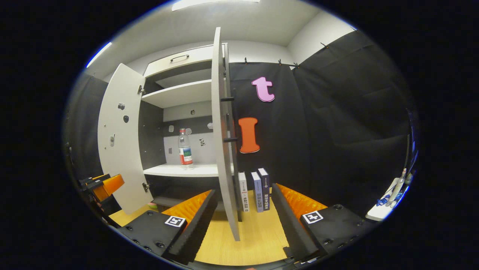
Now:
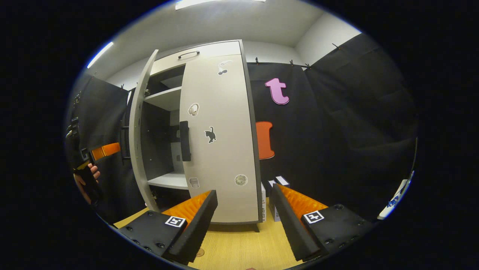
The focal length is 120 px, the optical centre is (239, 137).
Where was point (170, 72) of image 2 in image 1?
[163, 73]
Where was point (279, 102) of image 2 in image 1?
[264, 100]
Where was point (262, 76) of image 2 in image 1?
[249, 75]
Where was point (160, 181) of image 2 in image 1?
[155, 171]
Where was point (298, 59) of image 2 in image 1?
[289, 58]
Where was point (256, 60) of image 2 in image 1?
[245, 60]
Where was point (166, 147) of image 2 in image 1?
[159, 141]
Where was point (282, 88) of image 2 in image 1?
[268, 86]
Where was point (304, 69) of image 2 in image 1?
[291, 68]
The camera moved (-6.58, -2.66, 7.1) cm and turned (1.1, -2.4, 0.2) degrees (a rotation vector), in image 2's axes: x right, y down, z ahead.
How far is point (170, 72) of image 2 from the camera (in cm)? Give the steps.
Match in image 1: (163, 73)
Lens distortion: too large to triangulate
Depth: about 45.6 cm
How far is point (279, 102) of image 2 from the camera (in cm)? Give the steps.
Match in image 1: (264, 100)
Lens distortion: too large to triangulate
Depth: about 91.7 cm
